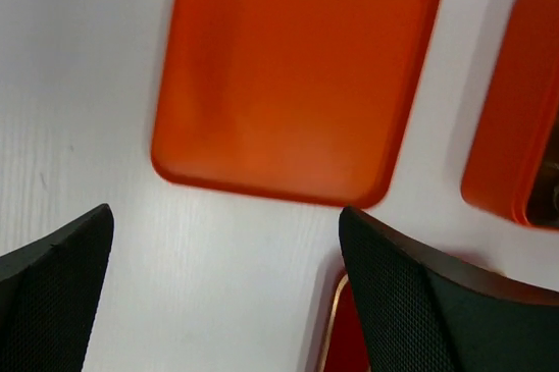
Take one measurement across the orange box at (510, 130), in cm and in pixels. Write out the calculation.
Physical span ≈ 15.8 cm
Endpoints: (510, 16), (510, 219)
Span in pixels = 219 − 16 = 203 px
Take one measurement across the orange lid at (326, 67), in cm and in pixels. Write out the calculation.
Physical span ≈ 18.9 cm
Endpoints: (168, 40), (416, 83)
Span in pixels = √((416 − 168)² + (83 − 40)²) = 252 px
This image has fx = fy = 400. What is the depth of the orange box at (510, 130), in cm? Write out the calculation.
Distance from the camera = focal length × physical span ÷ span in pixels = 400 × 15.8 ÷ 203 = 31.1 cm
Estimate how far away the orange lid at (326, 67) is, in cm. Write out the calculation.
Distance from the camera = focal length × physical span ÷ span in pixels = 400 × 18.9 ÷ 252 = 30.0 cm
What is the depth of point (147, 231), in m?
0.293
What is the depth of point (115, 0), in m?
0.257
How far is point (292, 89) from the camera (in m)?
0.290
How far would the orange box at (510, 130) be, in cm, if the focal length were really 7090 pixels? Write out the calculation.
Distance from the camera = focal length × physical span ÷ span in pixels = 7090 × 15.8 ÷ 203 = 551.8 cm
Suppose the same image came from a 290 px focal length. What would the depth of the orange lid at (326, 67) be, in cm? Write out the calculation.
Distance from the camera = focal length × physical span ÷ span in pixels = 290 × 18.9 ÷ 252 = 21.8 cm
